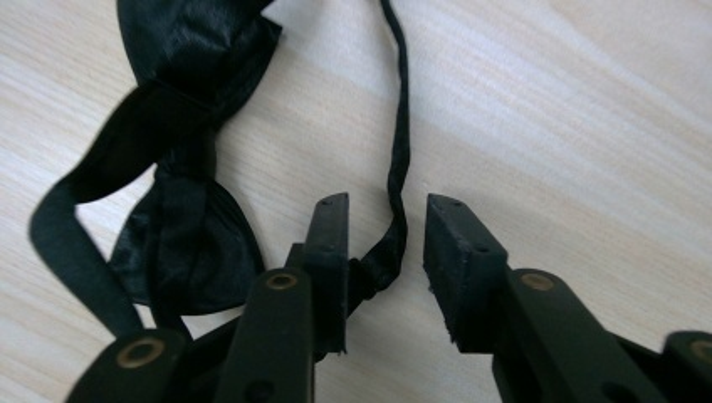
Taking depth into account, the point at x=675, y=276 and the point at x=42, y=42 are 229 millimetres apart.
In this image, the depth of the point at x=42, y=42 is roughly 122 millimetres.
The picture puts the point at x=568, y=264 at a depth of 124 millimetres.
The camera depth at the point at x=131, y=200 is 123 millimetres.
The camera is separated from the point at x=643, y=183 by 123 millimetres.
